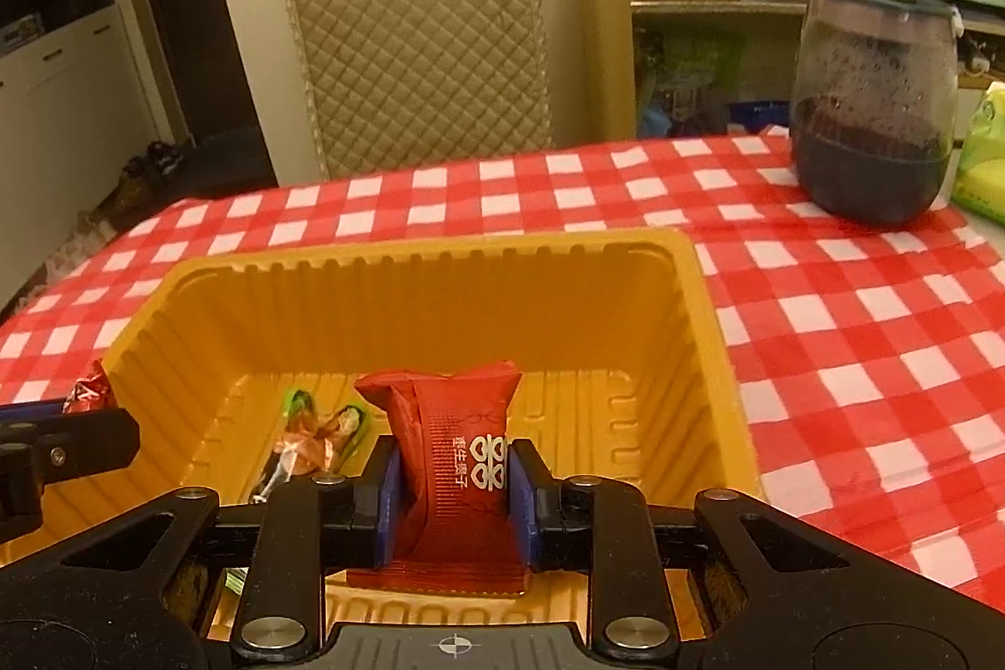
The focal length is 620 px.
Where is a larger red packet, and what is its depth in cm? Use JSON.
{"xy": [448, 421], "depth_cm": 13.7}
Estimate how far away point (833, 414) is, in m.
0.248
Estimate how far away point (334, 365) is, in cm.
32.8
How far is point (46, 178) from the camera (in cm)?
204.9
